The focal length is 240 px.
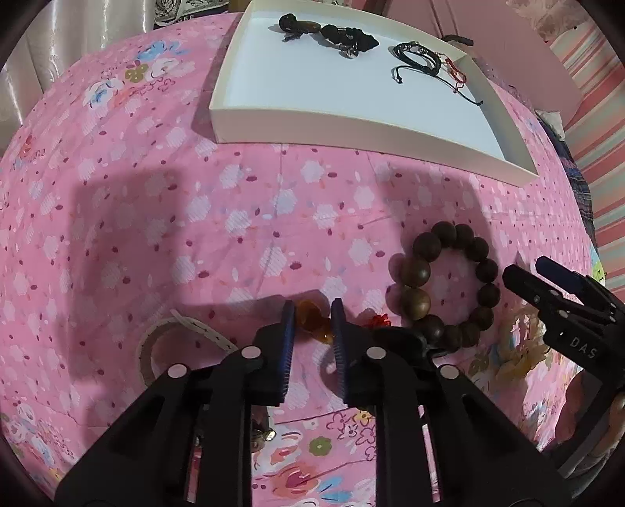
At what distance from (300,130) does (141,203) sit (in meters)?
0.112

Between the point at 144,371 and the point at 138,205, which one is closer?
the point at 144,371

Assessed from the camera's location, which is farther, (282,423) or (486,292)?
(486,292)

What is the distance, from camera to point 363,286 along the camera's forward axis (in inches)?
5.47

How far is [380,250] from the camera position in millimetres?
147

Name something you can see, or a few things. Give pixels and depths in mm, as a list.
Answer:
- pink bedspread (195, 218): 130 mm

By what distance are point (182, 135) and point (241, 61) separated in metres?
0.101

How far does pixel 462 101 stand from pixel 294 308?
31.6 cm

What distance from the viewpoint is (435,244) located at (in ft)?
0.456

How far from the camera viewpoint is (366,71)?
19.3 cm

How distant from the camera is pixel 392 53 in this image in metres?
0.217

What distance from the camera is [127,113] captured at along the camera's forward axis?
5.13 inches

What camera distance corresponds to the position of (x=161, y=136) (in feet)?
0.443

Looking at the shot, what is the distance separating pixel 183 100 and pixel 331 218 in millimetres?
152

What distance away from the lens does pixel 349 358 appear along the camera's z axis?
0.251 feet

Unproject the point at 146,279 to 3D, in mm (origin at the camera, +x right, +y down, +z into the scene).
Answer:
(-95, 18, 115)

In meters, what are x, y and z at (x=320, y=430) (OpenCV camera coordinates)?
(0.005, 0.106, 0.112)

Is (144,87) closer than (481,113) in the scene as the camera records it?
Yes
